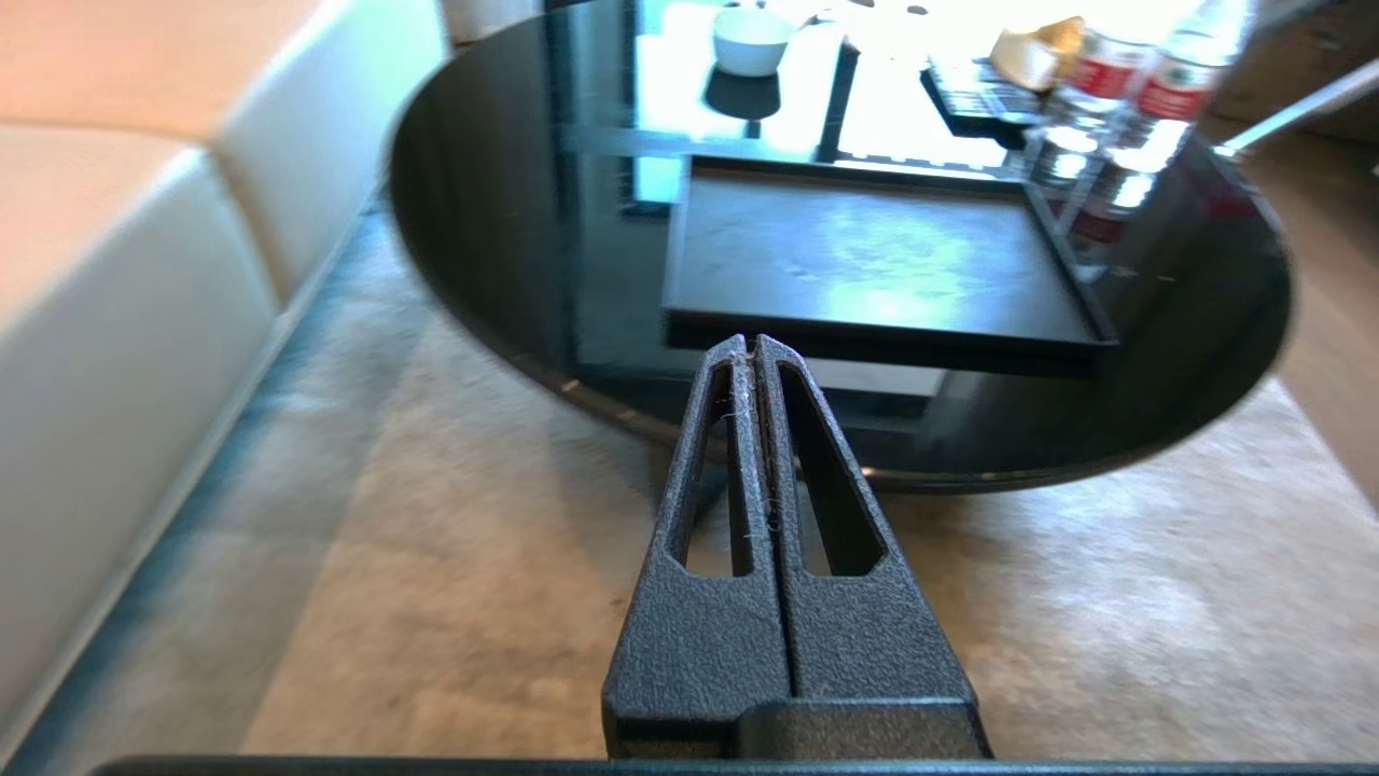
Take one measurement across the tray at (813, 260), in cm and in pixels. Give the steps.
Real size ≈ 35.7 cm
Edges: (669, 249), (1077, 281)
Apparent size = √((1077 - 669)² + (281 - 249)²) = 409 px
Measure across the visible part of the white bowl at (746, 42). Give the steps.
Real size ≈ 8.9 cm
Edges: (714, 42), (786, 42)
Apparent size = 786 - 714 = 72 px
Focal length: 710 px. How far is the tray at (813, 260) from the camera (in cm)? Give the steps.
Distance = focal length · real size / apparent size = 710 · 35.7 / 409 = 62.0 cm
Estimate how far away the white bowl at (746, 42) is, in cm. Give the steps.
Distance = focal length · real size / apparent size = 710 · 8.9 / 72 = 87.8 cm
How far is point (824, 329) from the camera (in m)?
0.546
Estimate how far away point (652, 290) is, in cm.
58.4
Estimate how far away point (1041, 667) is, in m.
0.841
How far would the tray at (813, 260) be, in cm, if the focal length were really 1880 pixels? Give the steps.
Distance = focal length · real size / apparent size = 1880 · 35.7 / 409 = 164.1 cm
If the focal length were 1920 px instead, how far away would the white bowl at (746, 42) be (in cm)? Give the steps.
Distance = focal length · real size / apparent size = 1920 · 8.9 / 72 = 237.3 cm
